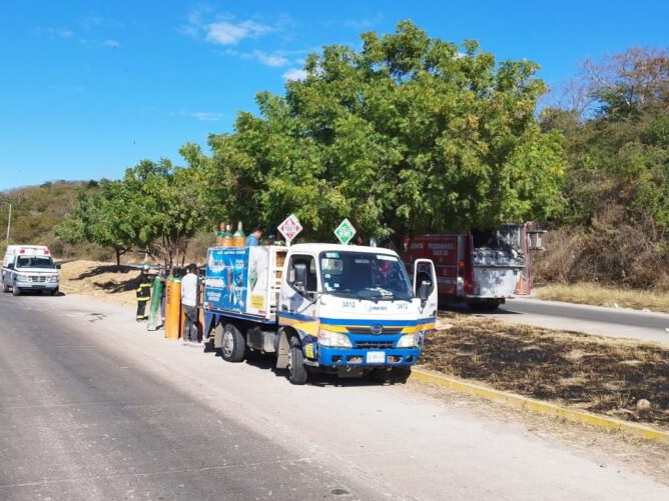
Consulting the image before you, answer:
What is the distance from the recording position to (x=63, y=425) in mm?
7892

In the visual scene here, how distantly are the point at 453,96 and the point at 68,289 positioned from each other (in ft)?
95.0

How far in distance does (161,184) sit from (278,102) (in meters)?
11.4

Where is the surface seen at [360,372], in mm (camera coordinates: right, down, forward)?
(397, 1949, 11847)

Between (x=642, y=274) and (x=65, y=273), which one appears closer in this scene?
(x=642, y=274)

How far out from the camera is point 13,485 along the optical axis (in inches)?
229

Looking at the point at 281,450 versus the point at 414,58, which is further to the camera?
the point at 414,58

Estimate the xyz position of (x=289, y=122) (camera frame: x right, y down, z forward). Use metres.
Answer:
(-1.35, -3.85, 22.08)

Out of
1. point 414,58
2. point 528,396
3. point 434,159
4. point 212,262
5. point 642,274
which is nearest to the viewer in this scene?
point 528,396

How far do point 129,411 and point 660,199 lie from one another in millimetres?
28704

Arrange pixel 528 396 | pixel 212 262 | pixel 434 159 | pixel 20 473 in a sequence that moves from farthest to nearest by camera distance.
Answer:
pixel 434 159 > pixel 212 262 > pixel 528 396 > pixel 20 473

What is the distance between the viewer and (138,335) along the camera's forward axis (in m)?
17.3

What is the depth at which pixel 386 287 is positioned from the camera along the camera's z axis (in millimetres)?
11576

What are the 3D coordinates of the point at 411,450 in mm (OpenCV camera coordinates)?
(767, 2026, 7550)

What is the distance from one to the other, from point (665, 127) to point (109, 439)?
3400 cm

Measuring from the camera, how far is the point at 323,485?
243 inches

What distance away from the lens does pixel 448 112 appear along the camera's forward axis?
1766 cm

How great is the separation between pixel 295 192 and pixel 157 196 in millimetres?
16036

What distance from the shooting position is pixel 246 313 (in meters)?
12.7

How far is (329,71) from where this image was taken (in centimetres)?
2271

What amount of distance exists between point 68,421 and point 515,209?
13.5m

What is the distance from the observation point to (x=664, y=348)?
47.4ft

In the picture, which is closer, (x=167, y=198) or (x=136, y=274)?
(x=167, y=198)
